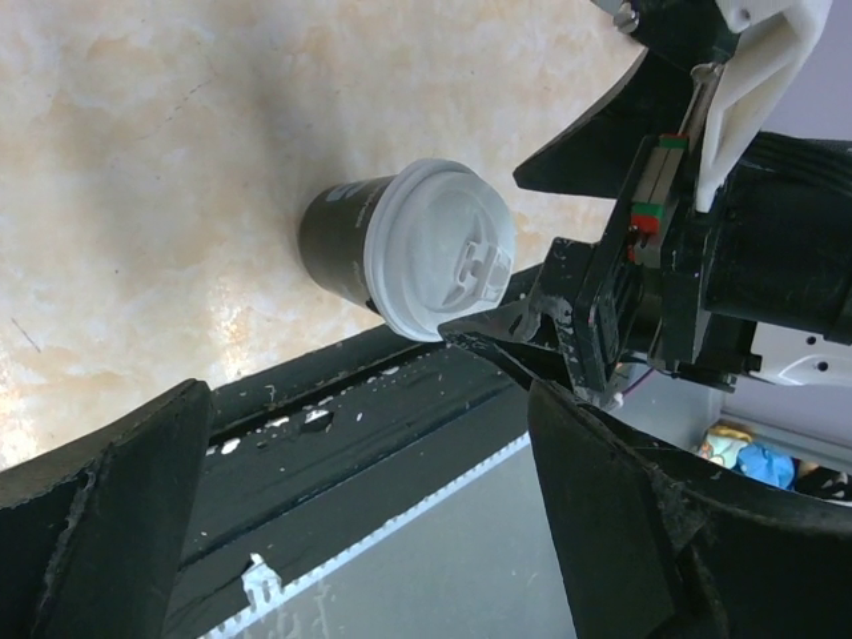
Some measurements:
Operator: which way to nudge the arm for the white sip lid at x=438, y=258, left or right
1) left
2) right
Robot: 2
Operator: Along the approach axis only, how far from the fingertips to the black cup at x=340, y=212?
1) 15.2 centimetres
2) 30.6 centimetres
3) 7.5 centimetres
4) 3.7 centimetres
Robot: 1
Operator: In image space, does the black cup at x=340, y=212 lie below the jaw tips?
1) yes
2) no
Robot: 2
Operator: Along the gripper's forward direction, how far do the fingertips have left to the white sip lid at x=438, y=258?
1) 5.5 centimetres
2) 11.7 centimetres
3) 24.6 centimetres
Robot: 2
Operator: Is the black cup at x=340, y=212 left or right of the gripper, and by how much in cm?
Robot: 1.4 centimetres to the left
